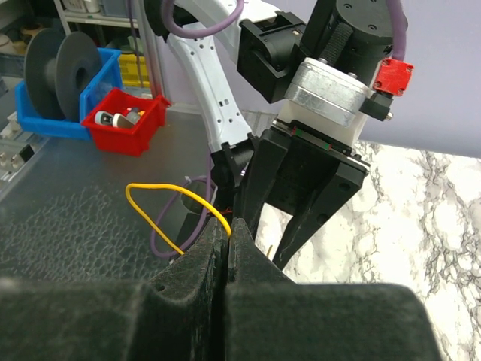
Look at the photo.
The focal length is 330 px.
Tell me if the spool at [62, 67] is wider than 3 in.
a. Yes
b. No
a. Yes
